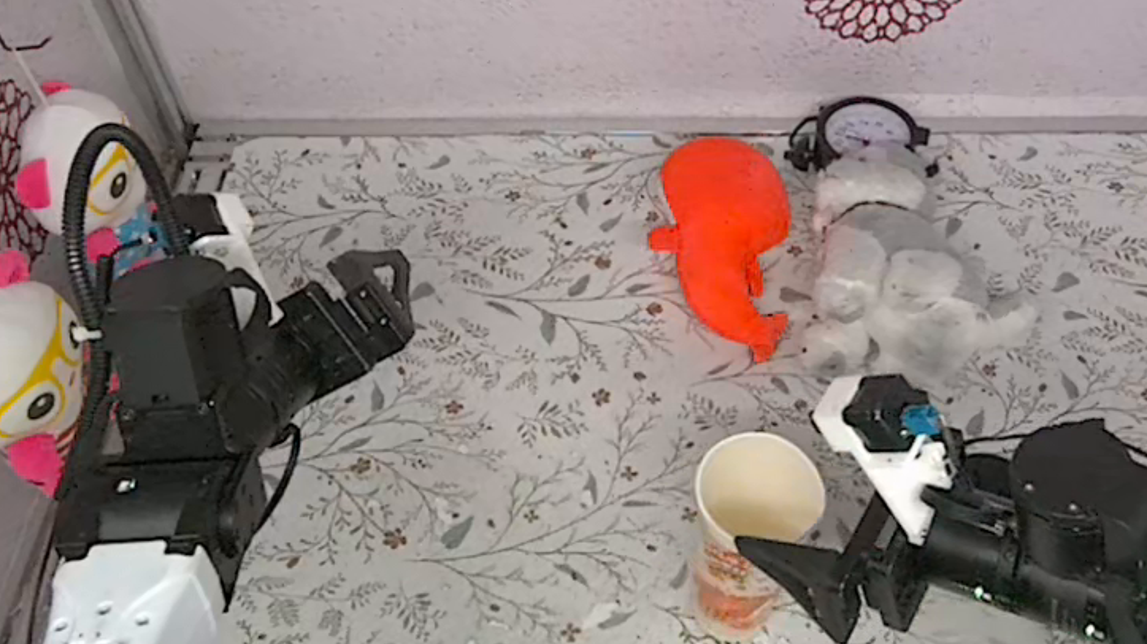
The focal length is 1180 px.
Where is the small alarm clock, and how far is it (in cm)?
(843, 124), 121.6 cm
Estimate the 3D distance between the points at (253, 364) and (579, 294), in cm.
45.5
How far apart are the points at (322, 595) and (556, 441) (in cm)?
21.9
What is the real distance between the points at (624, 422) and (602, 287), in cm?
14.8
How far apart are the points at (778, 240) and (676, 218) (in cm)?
10.2
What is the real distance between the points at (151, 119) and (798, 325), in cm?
71.1
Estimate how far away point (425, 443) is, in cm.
100.6
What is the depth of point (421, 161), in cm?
121.7
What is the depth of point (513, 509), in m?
0.962
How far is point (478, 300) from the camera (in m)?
1.101
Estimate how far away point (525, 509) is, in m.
0.960
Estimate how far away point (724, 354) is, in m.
1.056
